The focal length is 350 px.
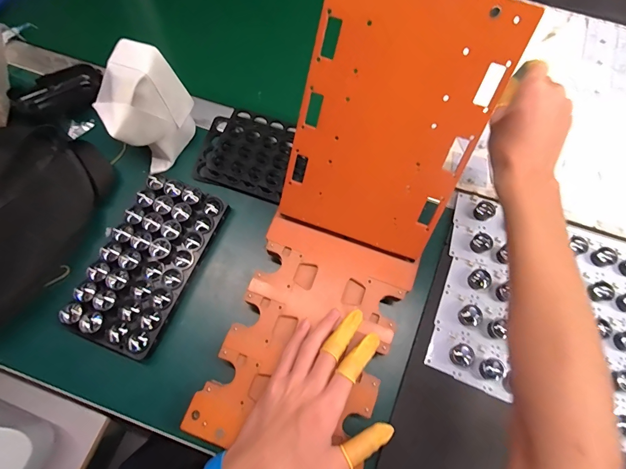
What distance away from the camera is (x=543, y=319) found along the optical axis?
0.27m

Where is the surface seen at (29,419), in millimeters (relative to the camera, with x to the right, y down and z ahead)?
(-379, 247, 461)

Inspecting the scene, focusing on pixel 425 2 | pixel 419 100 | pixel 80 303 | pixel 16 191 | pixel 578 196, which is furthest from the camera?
pixel 578 196

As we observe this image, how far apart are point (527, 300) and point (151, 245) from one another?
1.205ft

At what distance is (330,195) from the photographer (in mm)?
360

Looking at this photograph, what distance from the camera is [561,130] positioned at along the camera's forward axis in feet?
1.10

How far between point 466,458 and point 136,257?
1.323 feet

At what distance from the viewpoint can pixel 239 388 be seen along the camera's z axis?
1.099ft

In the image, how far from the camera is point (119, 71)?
13.92 inches

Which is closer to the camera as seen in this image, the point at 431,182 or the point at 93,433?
the point at 431,182

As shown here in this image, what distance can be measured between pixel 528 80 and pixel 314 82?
0.21 metres

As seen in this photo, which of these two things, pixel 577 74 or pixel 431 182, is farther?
pixel 577 74

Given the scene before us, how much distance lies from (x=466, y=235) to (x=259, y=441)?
317 millimetres

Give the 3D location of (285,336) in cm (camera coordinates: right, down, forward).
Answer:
(-2.8, 10.4, 35.3)

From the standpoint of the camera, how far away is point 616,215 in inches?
17.34

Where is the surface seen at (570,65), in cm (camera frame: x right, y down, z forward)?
(38.5, -25.2, 51.7)

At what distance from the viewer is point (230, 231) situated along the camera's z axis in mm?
431

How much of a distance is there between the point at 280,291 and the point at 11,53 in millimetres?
547

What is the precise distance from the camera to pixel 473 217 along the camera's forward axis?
1.414 ft

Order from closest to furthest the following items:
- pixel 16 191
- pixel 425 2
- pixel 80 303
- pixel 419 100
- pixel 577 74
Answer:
pixel 425 2, pixel 419 100, pixel 80 303, pixel 16 191, pixel 577 74

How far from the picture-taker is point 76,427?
0.53 m

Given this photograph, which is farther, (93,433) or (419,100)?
(93,433)
